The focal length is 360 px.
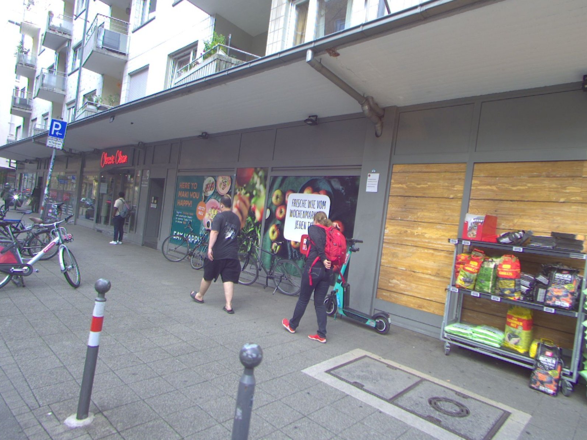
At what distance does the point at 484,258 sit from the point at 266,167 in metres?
4.93

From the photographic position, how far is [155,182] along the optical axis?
39.9 ft

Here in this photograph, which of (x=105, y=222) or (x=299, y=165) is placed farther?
(x=105, y=222)

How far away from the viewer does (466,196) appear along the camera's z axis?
16.9 feet

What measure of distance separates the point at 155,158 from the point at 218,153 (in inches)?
144

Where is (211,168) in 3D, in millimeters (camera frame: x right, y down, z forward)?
(-2161, -1300, 9551)

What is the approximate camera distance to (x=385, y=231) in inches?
233

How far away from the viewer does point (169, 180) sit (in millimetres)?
11073

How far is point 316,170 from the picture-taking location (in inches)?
280

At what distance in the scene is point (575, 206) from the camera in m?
4.37

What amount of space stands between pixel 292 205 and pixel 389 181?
7.21ft

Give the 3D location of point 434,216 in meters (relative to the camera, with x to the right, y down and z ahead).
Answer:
(2.10, -0.05, 5.46)

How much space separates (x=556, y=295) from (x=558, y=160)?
166 cm

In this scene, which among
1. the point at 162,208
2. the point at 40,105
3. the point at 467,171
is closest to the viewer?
the point at 467,171

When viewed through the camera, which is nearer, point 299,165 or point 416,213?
point 416,213

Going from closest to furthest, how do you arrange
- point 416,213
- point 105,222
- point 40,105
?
point 416,213
point 105,222
point 40,105

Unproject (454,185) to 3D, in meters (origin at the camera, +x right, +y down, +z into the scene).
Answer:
(2.32, -0.48, 5.30)

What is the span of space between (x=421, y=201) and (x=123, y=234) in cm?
1000

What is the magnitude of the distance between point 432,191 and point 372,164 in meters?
1.11

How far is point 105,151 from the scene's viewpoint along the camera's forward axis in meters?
14.7

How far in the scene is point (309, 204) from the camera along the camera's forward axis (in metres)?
7.09

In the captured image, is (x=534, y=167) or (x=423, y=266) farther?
(x=423, y=266)

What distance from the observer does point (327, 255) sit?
4.39 meters
